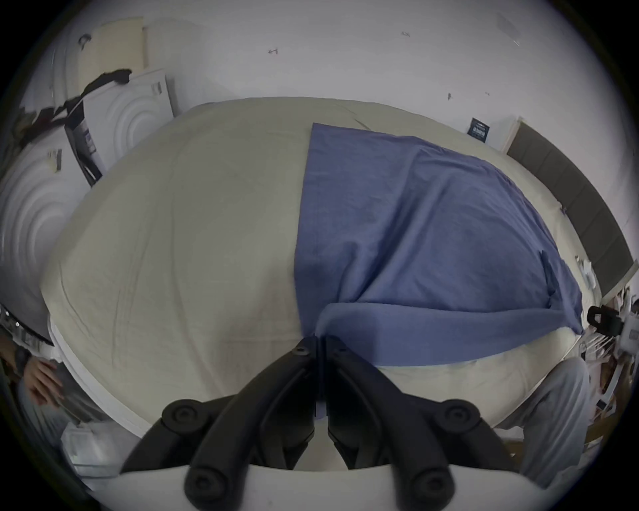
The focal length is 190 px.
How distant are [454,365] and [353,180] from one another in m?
0.241

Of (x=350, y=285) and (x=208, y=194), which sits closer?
(x=350, y=285)

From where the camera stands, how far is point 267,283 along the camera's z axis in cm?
16.2

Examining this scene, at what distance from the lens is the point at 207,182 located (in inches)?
9.48

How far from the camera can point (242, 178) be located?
24.7 cm

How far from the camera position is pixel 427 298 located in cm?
15.5

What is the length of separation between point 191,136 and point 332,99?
63.4cm

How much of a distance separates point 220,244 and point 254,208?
0.200 feet

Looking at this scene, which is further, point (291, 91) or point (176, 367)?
point (291, 91)

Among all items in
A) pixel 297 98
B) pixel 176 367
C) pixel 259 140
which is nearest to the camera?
pixel 176 367

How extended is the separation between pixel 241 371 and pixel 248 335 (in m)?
0.030

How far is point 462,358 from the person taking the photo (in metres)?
0.124

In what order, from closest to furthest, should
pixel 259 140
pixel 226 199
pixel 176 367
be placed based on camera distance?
pixel 176 367, pixel 226 199, pixel 259 140

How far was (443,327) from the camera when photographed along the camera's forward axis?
134 mm

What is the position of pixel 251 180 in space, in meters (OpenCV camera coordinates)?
(-0.096, -0.108, 0.244)

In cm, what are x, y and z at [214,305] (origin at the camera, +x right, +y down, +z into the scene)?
(-9.2, 4.3, 14.6)

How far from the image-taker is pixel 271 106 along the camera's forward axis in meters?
0.508

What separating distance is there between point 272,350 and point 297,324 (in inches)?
1.14

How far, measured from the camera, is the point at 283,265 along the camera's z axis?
173 mm

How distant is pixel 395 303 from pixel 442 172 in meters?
0.252

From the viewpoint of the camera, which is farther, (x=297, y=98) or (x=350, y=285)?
(x=297, y=98)

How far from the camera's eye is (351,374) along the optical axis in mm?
69

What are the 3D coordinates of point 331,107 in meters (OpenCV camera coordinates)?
(0.041, -0.517, 0.524)
